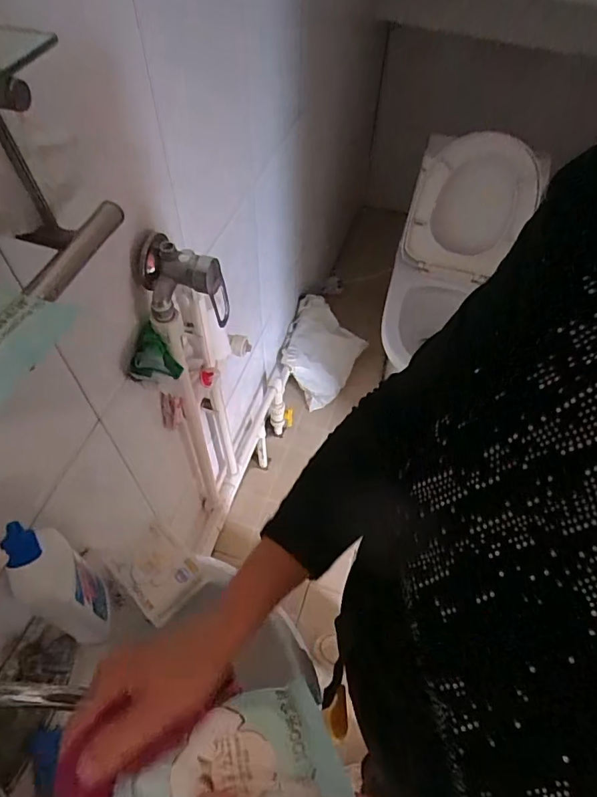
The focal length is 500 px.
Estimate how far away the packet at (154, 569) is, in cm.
63.6
